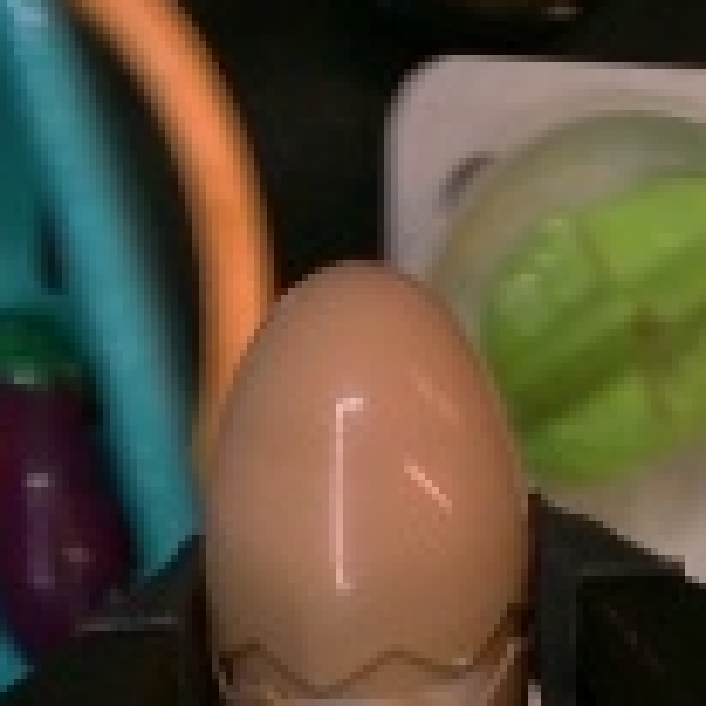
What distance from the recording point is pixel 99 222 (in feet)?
0.626

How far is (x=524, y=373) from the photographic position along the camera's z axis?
24.6 cm

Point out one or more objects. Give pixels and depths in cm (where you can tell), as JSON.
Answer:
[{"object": "egg", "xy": [366, 579]}, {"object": "green vegetable", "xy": [620, 284], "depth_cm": 24.6}]

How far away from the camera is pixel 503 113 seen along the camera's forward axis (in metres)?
0.293

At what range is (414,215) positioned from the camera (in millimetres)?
287

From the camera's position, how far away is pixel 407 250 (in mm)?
287

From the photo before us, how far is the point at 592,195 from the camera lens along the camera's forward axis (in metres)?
0.266

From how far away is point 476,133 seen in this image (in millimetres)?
291

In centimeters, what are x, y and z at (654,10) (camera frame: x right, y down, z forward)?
(9.3, -7.9, 33.5)

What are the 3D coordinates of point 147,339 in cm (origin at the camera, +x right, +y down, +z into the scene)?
(-3.6, -0.2, 18.8)

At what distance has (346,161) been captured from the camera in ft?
1.068
